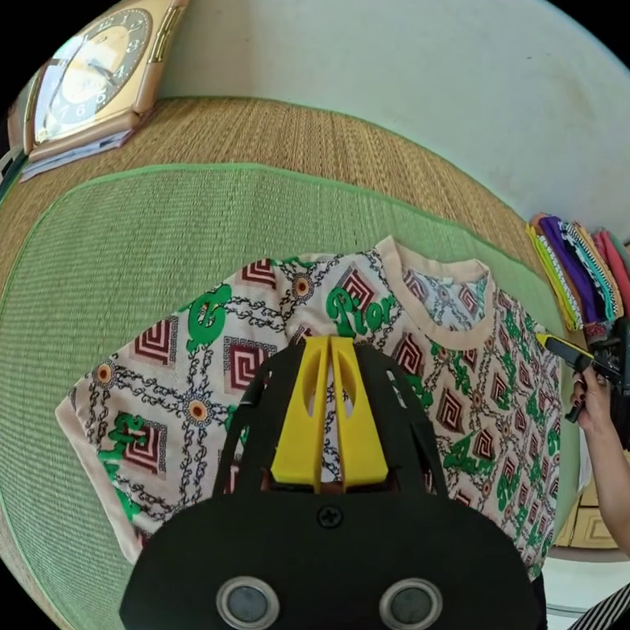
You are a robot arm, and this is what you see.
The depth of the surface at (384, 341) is 20.9 centimeters.
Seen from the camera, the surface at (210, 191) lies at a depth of 23.0 centimeters.
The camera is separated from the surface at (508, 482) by 18.5 centimeters.
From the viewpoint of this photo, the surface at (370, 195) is 29.5 centimeters away.
